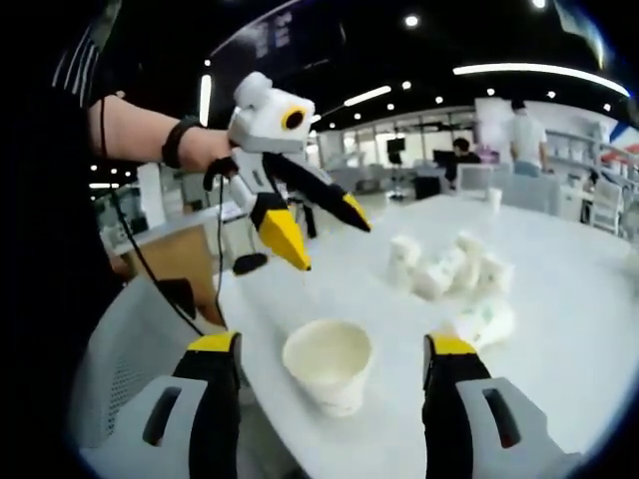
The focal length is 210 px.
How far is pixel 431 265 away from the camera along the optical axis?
31.2 cm

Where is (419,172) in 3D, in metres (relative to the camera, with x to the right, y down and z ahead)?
(2.008, -1.601, 4.318)

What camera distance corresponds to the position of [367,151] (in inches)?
203.22

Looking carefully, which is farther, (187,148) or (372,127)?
(372,127)

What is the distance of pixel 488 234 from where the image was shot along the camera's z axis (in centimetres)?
51.5

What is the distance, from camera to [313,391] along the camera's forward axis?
132mm

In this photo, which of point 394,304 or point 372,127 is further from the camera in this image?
point 372,127

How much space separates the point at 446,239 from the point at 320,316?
40.9 centimetres

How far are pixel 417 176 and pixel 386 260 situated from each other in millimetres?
4443

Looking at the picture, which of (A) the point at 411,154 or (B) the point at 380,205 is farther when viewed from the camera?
(A) the point at 411,154

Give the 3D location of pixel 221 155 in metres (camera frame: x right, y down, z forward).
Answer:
(-0.117, -0.093, 0.190)

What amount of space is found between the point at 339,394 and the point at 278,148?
0.231m

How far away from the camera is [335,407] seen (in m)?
0.146

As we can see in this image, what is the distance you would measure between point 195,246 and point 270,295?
155.9cm

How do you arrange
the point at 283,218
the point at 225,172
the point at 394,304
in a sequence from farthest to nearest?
the point at 394,304, the point at 225,172, the point at 283,218

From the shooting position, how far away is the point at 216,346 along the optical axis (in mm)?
84

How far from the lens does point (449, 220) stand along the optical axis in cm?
67.8

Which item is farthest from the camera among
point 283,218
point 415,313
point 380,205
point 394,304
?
point 380,205

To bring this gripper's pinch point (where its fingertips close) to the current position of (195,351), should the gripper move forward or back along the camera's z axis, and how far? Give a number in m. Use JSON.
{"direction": "back", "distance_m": 0.054}

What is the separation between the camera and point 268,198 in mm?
163

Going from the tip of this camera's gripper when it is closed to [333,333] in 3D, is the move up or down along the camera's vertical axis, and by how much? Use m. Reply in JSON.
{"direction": "down", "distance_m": 0.027}

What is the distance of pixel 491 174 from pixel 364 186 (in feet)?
14.585

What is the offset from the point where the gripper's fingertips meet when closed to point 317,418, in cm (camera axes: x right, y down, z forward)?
(-2.5, 12.2, 3.2)

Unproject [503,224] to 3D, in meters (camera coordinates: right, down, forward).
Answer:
(0.616, -0.067, 0.570)

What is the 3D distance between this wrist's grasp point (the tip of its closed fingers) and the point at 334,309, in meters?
0.213

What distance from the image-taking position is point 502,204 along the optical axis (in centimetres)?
82.2

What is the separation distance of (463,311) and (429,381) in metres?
0.176
